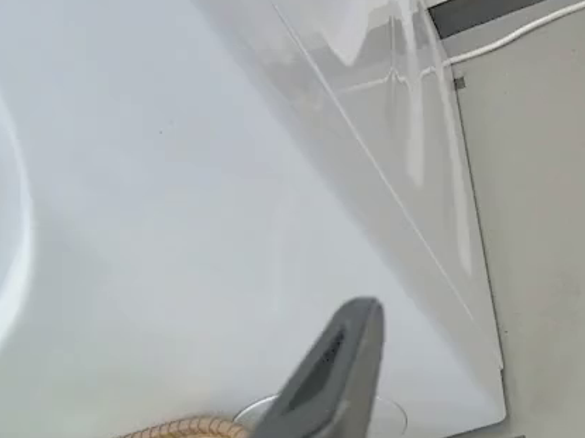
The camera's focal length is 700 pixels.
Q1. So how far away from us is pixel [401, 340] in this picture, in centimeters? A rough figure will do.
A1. Approximately 39 centimeters.

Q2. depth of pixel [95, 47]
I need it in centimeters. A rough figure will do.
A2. Approximately 27 centimeters.

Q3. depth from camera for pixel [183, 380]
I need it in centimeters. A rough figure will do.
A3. Approximately 42 centimeters.

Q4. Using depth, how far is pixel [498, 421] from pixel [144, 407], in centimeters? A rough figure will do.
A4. Approximately 23 centimeters.

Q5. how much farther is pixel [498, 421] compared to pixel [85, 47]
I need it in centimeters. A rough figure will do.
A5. Approximately 19 centimeters.

